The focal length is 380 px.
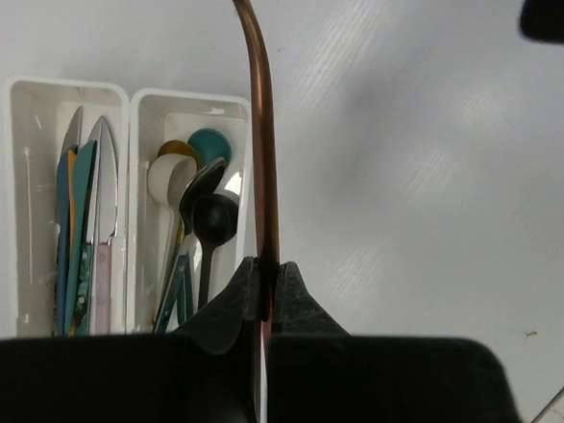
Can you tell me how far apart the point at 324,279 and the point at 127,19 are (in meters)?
0.30

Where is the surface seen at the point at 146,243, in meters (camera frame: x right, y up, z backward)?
(-0.120, -0.029, -0.334)

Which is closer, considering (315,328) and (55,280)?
(315,328)

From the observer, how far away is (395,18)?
0.34 meters

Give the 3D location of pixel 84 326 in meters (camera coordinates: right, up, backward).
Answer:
(-0.198, -0.115, -0.373)

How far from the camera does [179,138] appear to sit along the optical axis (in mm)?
351

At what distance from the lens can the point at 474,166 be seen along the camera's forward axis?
0.36 m

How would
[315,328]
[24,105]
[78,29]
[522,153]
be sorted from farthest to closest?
1. [522,153]
2. [78,29]
3. [24,105]
4. [315,328]

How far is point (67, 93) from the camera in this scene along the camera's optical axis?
12.47 inches

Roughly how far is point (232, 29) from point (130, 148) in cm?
14.4

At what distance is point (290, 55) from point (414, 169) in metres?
0.16

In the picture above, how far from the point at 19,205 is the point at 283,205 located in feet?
0.74

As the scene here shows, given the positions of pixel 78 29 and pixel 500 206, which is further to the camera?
pixel 500 206

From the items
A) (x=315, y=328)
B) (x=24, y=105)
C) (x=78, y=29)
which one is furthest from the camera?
(x=78, y=29)

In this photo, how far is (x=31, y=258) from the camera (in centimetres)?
32.8

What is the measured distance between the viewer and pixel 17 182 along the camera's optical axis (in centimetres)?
30.5

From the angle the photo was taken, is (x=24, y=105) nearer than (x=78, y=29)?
Yes

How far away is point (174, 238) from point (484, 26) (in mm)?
346

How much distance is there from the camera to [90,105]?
0.34 m

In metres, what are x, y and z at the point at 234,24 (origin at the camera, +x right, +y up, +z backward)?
(-0.042, 0.168, -0.341)

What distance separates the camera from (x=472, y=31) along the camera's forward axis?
13.54 inches

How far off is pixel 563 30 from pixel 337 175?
282 millimetres

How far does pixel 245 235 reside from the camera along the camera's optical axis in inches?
12.28
